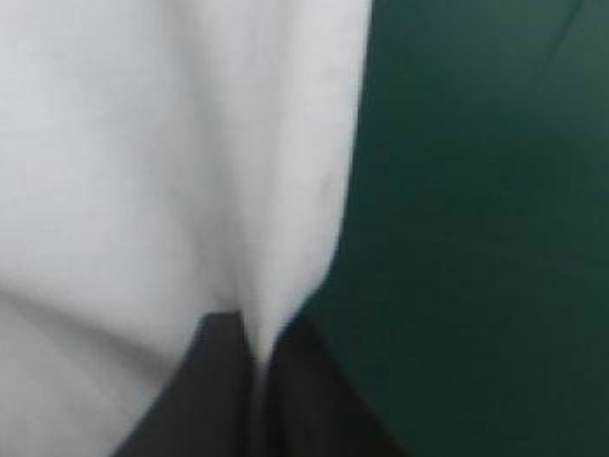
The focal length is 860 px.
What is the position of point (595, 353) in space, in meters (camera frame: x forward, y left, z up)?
(0.191, -0.061, -0.026)

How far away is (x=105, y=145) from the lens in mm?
159

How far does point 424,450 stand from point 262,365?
0.336 feet

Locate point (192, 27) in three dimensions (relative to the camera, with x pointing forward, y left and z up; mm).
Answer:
(148, 20, 35)

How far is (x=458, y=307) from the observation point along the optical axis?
0.19m

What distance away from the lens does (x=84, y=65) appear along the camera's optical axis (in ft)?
0.53

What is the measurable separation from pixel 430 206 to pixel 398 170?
10 millimetres

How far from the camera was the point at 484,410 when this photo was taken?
196mm

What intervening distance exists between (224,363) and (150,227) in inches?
2.30

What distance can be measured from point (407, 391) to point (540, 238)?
45 mm

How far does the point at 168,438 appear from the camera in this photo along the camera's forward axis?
0.09 metres

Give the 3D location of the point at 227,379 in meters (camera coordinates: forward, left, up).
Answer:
(0.099, 0.009, -0.017)

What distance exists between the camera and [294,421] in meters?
0.09

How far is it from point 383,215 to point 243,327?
77 mm

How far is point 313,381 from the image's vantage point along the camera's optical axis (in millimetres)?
100

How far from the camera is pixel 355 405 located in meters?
0.10

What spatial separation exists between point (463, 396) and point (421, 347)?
1.4cm

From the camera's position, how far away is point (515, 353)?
0.19 meters
